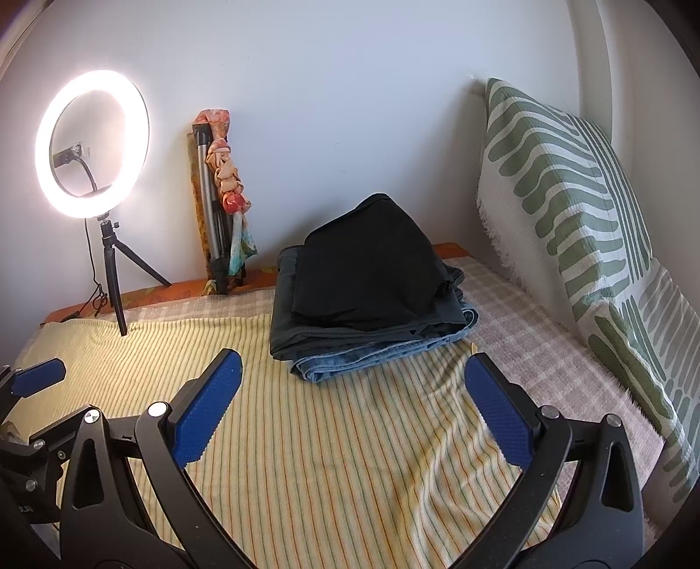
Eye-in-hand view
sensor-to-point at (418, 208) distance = 58.5 cm
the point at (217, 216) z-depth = 40.8 cm
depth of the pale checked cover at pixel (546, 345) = 32.1 cm
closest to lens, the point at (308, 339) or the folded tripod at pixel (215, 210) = The point at (308, 339)
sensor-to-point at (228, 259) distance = 44.1 cm
